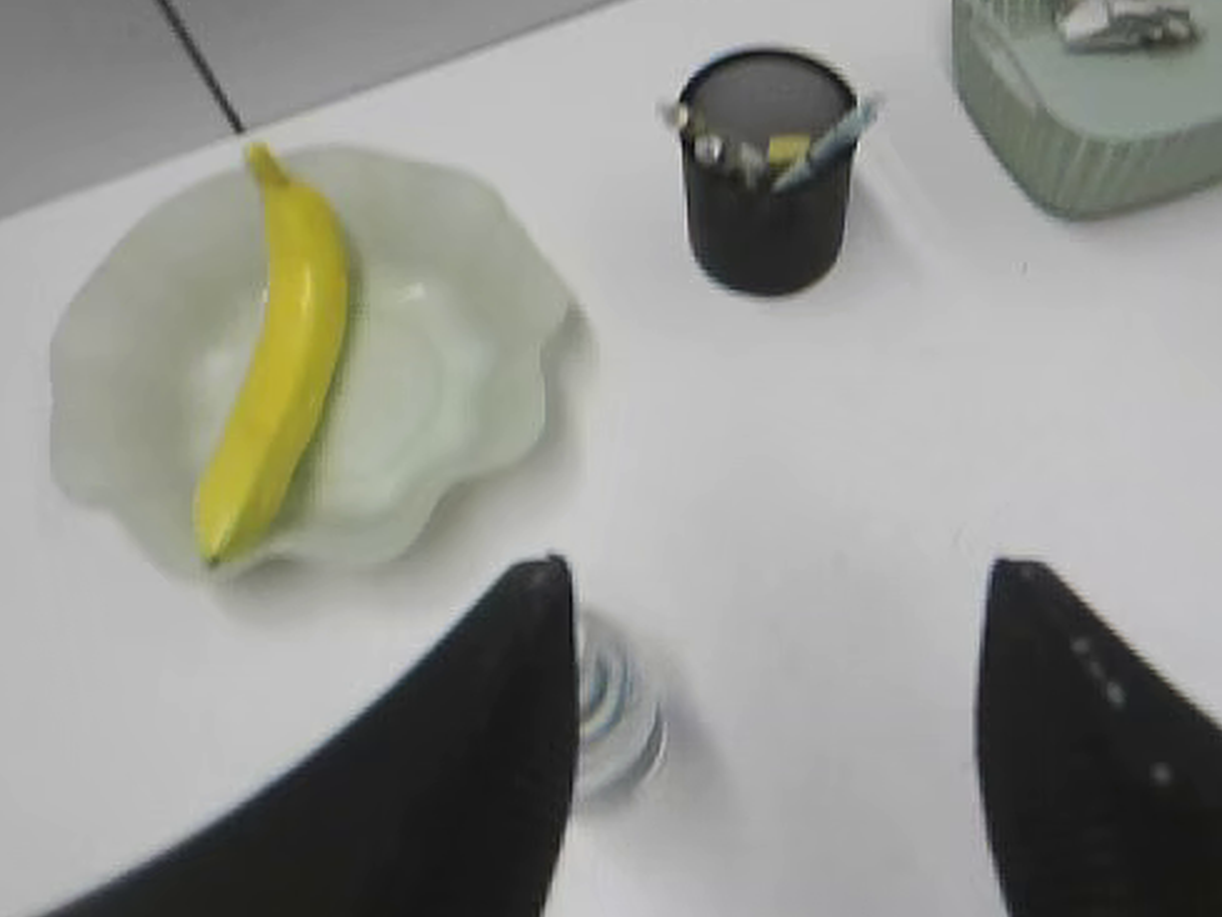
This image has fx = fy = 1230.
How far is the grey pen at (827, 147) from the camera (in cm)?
51.2
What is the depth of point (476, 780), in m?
0.084
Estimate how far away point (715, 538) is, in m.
0.543
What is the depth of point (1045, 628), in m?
0.101
